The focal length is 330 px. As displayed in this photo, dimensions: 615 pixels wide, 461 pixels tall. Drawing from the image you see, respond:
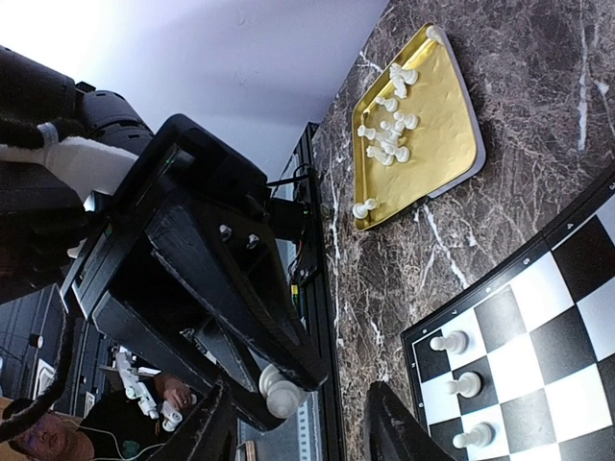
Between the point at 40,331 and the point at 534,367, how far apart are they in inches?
146.65

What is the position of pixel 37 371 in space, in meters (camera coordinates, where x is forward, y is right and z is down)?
(2.286, -2.515, 1.348)

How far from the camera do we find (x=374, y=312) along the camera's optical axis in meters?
0.316

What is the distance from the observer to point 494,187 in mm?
201

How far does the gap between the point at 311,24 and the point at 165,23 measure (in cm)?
23.3

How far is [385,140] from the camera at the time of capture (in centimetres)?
31.5

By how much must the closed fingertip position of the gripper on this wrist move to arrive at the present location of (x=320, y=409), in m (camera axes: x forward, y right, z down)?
(0.276, 0.027, 0.170)

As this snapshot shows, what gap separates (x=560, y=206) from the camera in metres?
0.149

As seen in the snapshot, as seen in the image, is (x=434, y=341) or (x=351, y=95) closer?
(x=434, y=341)

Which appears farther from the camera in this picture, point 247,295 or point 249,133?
point 249,133

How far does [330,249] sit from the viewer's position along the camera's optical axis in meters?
0.438

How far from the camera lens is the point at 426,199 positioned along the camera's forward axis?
26.1cm

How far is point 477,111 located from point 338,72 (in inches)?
14.24

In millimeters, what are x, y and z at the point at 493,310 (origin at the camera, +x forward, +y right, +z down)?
(169, 116, 47)

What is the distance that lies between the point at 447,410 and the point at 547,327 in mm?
89

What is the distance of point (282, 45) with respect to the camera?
0.479m

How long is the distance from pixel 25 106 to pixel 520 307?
26.8 cm

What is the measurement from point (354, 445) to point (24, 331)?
3557mm

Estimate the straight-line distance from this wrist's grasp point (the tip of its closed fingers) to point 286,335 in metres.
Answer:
0.028

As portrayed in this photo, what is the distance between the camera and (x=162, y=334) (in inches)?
4.22

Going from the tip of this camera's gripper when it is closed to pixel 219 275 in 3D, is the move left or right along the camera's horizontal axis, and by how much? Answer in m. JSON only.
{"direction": "left", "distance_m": 0.025}

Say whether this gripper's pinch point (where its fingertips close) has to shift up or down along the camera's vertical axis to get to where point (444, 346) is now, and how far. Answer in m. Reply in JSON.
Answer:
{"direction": "down", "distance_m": 0.019}

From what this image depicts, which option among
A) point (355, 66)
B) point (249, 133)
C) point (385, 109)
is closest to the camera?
point (385, 109)

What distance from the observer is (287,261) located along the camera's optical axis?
0.573 m

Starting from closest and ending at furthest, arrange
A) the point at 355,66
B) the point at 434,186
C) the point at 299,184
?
the point at 434,186
the point at 355,66
the point at 299,184

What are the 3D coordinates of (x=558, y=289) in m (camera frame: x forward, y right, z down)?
(0.130, 0.133, 0.030)

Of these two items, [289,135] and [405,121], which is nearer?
[405,121]
